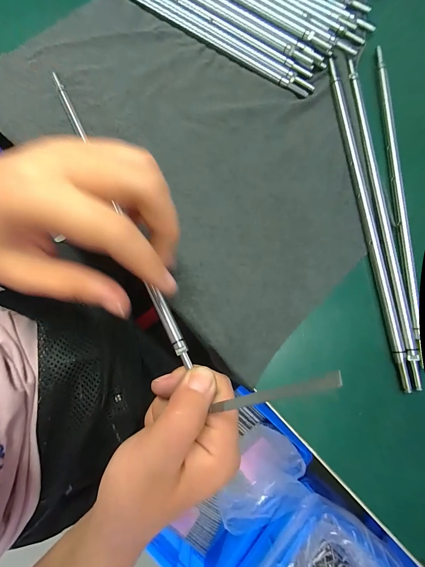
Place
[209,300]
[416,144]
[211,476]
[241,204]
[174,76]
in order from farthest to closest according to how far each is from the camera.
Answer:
1. [416,144]
2. [174,76]
3. [241,204]
4. [209,300]
5. [211,476]

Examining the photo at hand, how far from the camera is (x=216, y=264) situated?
0.678 ft

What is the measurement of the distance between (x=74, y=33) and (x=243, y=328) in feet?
1.006

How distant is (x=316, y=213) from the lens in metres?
0.218

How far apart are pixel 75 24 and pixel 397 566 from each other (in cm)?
94.7

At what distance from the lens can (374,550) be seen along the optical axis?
20.42 inches

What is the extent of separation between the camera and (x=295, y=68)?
9.49 inches

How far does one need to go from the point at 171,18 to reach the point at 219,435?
0.350 meters

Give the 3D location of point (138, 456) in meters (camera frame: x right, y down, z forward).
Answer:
(-0.036, 0.084, 0.130)

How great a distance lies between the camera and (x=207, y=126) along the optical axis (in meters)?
0.233

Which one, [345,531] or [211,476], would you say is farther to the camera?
[345,531]

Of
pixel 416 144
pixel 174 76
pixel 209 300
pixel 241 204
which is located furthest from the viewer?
pixel 416 144

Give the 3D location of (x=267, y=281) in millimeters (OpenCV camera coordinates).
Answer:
(42, -2, 204)

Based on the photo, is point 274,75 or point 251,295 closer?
point 251,295

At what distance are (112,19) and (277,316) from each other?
1.013 ft

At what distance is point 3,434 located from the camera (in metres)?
0.214

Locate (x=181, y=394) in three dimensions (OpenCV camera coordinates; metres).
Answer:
(-0.016, 0.057, 0.139)

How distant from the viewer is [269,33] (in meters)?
0.243

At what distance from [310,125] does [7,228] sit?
23.9 cm

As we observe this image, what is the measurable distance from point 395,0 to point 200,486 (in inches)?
19.85

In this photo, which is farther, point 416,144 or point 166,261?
point 416,144

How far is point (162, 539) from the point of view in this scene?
0.646m

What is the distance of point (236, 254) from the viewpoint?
210 millimetres
